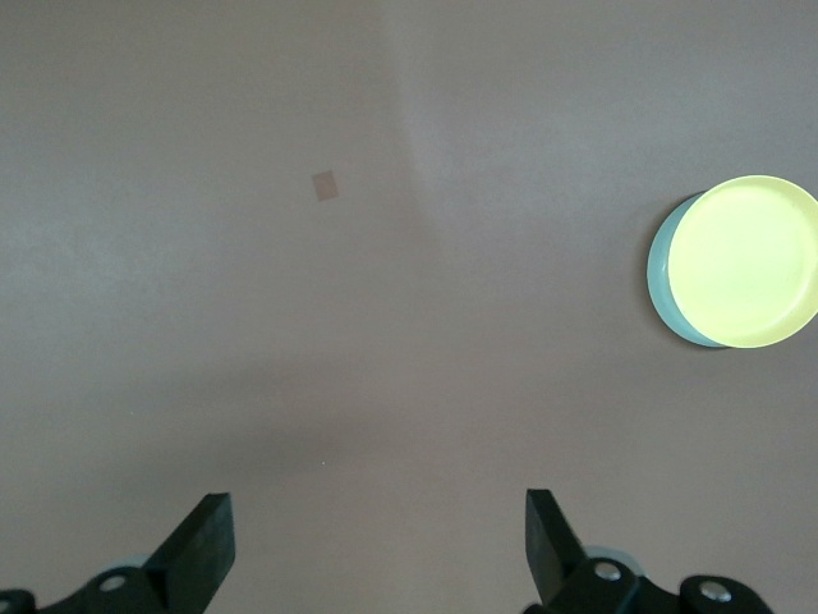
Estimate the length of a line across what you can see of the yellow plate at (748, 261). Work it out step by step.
True size ≈ 18.5 cm
Edges: (743, 177), (743, 347)
Size in the image = 347 - 177 = 170 px
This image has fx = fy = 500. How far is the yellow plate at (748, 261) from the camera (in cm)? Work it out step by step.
Depth = focal length · true size / size in the image = 500 · 18.5 / 170 = 54.4 cm
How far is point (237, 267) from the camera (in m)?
0.553
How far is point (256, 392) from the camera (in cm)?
56.8
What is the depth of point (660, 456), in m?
0.585
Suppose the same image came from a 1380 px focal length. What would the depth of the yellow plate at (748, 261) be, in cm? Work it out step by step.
Depth = focal length · true size / size in the image = 1380 · 18.5 / 170 = 150.2 cm
